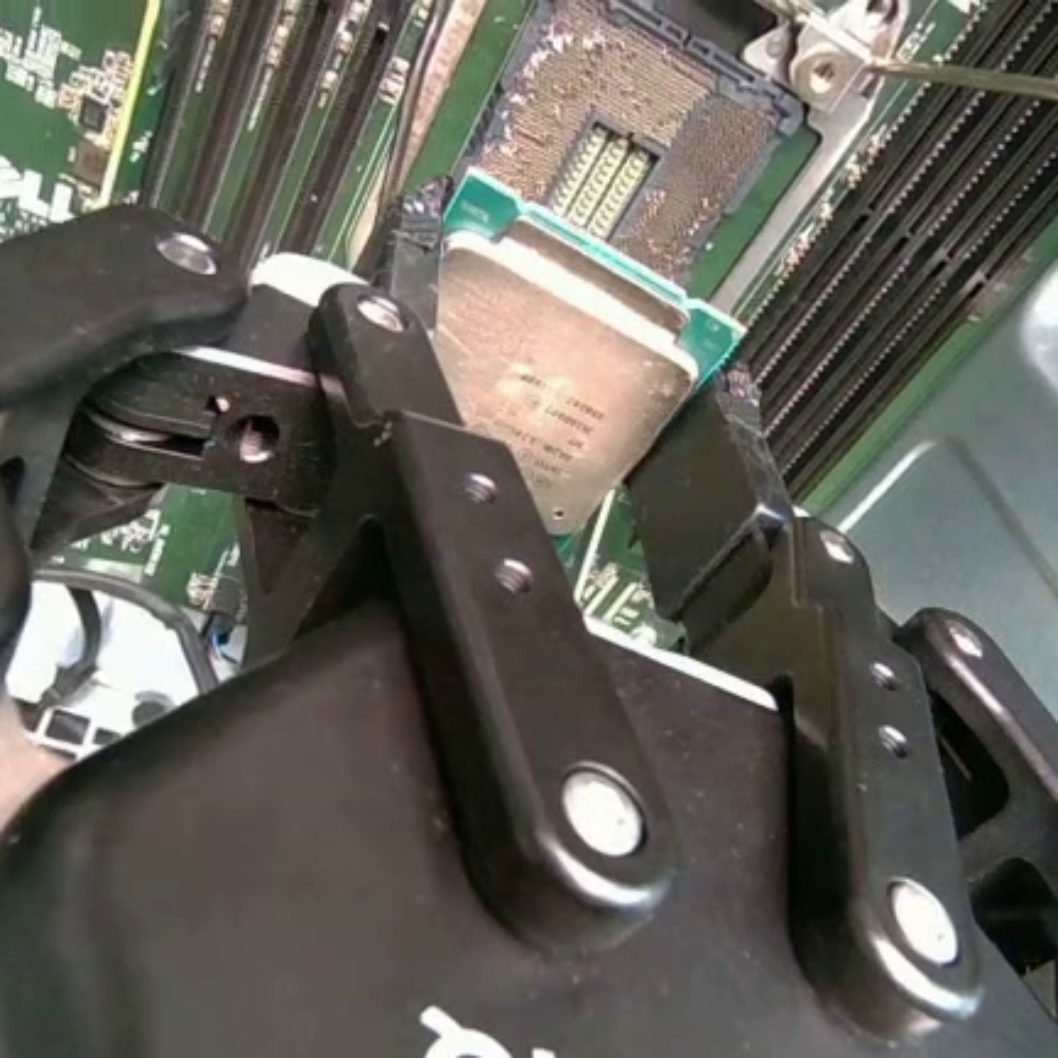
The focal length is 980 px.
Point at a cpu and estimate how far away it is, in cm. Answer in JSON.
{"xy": [559, 368], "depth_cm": 12.8}
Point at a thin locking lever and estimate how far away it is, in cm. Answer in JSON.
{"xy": [1034, 94], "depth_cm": 13.2}
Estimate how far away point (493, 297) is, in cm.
12.3
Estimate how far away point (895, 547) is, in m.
0.214
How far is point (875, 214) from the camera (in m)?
0.186
